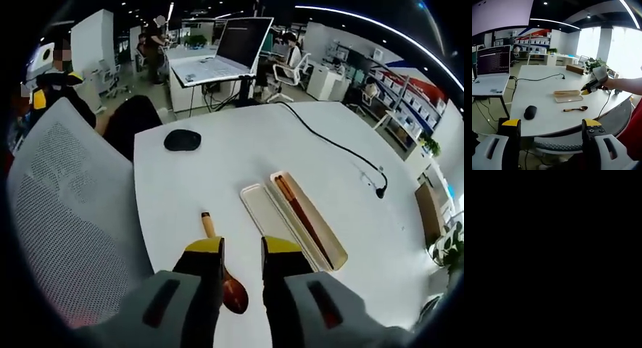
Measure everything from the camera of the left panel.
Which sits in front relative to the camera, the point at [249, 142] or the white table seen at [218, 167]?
the white table seen at [218, 167]
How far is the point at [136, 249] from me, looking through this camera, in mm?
about 214 mm
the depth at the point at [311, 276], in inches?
about 2.2 in
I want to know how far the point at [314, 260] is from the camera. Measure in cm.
about 22.3 cm
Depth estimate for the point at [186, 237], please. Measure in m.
about 0.237 m
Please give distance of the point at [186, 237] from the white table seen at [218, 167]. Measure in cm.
about 17.2 cm
